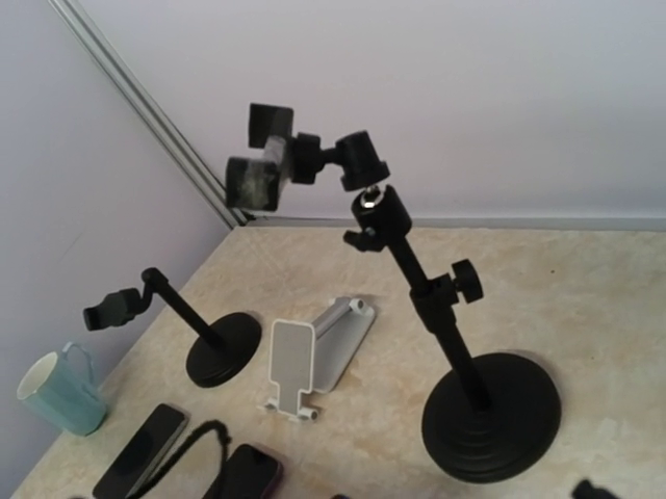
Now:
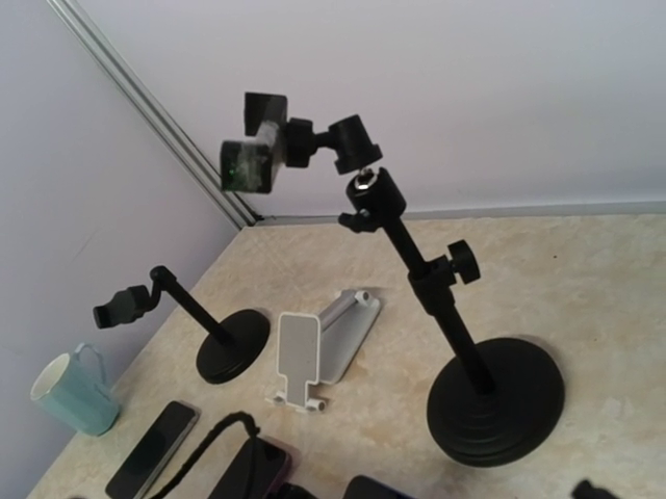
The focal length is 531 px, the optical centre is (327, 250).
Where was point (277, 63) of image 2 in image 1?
[276, 65]
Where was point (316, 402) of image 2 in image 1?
[309, 411]
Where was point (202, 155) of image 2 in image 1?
[196, 154]
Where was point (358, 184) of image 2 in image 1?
[364, 201]
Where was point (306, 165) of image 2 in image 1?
[312, 182]
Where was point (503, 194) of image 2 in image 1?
[500, 205]
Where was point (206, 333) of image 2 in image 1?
[196, 335]
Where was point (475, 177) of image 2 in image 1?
[473, 187]
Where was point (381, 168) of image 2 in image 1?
[388, 186]
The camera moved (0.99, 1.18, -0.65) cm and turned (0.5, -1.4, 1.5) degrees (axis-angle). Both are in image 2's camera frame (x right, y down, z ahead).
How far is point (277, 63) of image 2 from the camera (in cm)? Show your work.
Same point in image 1: (276, 65)
Lens distortion: small
Corrected for the turn = (276, 65) rotated by (-0.5, 1.4, -1.5) degrees = (284, 72)
Parallax in y = 72 - 63 = 9 px, too small to triangulate
Depth ~ 64.1 cm
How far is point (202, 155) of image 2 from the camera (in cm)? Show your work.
Same point in image 1: (196, 154)
Lens distortion: small
Corrected for the turn = (196, 154) rotated by (-0.5, 1.4, -1.5) degrees = (207, 163)
Parallax in y = 163 - 155 = 8 px, too small to triangulate
Depth ~ 94.0 cm
